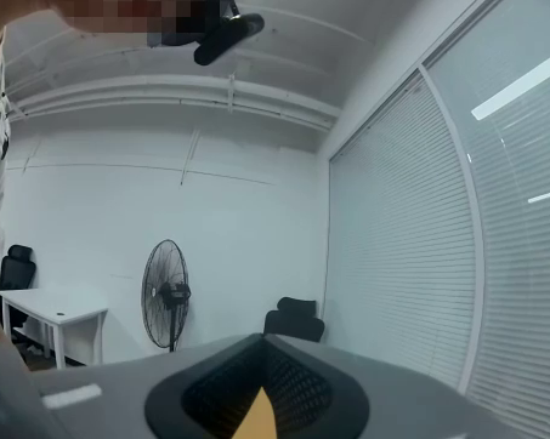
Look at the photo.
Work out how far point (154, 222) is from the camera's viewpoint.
roughly 1.51 m
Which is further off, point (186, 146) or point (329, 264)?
point (186, 146)
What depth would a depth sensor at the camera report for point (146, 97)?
roughly 1.42 m
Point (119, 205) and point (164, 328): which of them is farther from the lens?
point (119, 205)
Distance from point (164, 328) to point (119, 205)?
roughly 1.25 m
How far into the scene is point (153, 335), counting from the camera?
roughly 1.11 m
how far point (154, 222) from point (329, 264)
roughly 1.61 m
